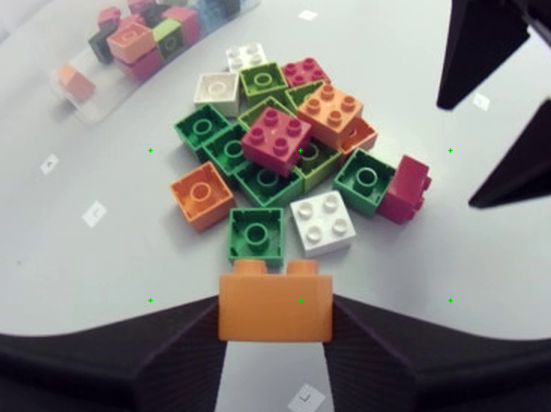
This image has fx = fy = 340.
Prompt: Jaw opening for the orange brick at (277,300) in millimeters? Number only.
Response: 19

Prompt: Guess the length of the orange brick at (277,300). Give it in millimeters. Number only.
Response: 32

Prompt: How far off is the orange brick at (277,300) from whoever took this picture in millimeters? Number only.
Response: 93

